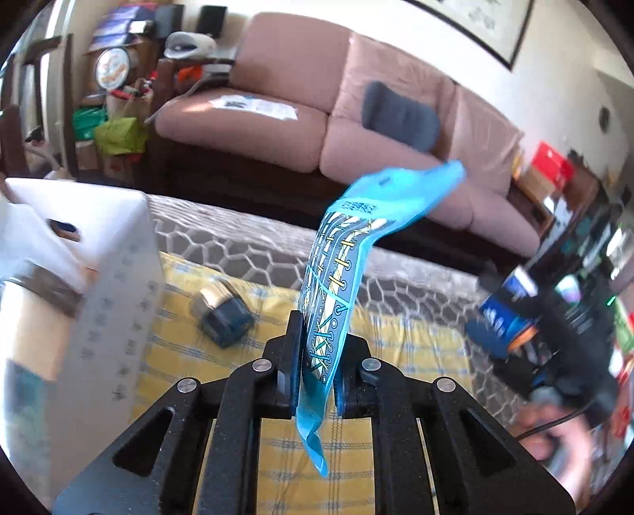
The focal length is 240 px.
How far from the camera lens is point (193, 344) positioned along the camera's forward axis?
0.613ft

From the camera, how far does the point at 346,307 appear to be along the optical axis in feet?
0.254

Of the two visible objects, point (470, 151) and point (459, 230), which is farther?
point (470, 151)

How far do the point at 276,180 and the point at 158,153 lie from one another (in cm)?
50.0

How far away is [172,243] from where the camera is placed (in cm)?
25.9

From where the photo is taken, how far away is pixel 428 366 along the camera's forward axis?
24.1 cm

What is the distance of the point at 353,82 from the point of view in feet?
2.988

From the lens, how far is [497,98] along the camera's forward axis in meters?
1.058

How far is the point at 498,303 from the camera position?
0.284m

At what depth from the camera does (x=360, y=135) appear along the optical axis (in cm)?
81.6

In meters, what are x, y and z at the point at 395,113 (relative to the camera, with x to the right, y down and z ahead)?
(0.352, -0.619, 0.892)

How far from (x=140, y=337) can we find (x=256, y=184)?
72.2cm

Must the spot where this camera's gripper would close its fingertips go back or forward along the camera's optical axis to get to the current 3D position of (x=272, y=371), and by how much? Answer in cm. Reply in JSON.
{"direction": "back", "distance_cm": 5.6}

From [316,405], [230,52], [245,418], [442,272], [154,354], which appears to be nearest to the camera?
[245,418]

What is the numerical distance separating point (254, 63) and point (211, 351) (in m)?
1.289

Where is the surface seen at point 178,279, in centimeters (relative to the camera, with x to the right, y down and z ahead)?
(-14.2, 2.5, 22.6)

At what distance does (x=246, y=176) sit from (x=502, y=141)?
142.8 centimetres

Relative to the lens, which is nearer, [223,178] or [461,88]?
[223,178]

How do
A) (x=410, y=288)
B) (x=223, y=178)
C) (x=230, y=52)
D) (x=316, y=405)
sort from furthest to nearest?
(x=230, y=52) → (x=223, y=178) → (x=410, y=288) → (x=316, y=405)

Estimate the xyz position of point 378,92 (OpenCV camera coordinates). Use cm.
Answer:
(27.0, -69.4, 84.8)

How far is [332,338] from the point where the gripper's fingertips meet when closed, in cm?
5.1

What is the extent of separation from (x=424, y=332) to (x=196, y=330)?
0.260 metres

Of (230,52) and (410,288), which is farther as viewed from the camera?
(230,52)

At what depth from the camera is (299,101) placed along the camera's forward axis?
101.7 cm

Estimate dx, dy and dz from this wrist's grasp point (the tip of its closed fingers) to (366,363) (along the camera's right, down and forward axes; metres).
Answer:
(0.019, 0.003, -0.052)

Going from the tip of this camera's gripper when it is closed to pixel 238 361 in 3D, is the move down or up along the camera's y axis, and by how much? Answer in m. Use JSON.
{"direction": "down", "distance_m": 0.056}

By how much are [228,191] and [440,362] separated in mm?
841
